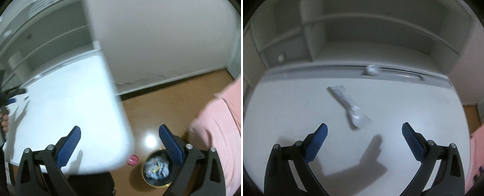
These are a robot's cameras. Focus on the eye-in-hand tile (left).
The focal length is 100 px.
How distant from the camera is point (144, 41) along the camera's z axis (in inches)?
22.96

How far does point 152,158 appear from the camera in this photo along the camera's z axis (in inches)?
22.26

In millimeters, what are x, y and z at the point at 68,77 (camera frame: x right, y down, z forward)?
(-173, -70, 289)

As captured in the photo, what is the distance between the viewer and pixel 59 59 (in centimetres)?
42.1

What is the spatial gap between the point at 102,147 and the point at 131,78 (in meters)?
0.730

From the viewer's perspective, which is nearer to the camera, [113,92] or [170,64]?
[113,92]

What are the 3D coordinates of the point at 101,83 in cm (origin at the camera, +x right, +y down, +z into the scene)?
(-4.9, -3.8, 24.3)

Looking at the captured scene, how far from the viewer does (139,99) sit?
1.001m

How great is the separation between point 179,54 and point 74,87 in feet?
3.040

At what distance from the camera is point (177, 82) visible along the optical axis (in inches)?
42.13

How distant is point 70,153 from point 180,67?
3.668 feet

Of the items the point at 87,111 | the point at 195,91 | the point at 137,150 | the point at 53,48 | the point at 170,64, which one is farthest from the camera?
the point at 195,91

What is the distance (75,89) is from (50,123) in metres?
0.111

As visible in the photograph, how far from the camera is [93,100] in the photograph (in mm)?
210

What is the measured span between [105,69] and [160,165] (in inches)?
27.10

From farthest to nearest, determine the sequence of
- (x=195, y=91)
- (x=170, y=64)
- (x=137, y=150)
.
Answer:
(x=195, y=91) → (x=170, y=64) → (x=137, y=150)

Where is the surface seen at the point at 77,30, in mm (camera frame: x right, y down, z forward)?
(-176, -280, 303)

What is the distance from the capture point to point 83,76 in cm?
27.5

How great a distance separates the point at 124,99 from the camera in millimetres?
1001

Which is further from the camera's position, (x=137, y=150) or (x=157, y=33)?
(x=137, y=150)

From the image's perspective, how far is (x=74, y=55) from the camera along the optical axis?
0.403 meters

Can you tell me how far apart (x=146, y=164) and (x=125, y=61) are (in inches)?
29.96

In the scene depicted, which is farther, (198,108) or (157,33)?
(198,108)
